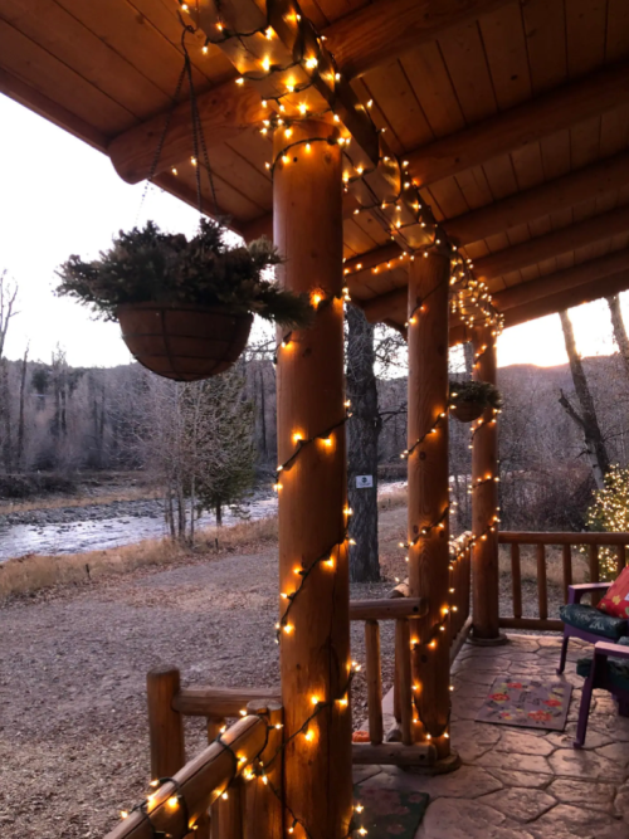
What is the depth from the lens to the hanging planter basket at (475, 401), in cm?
369.5
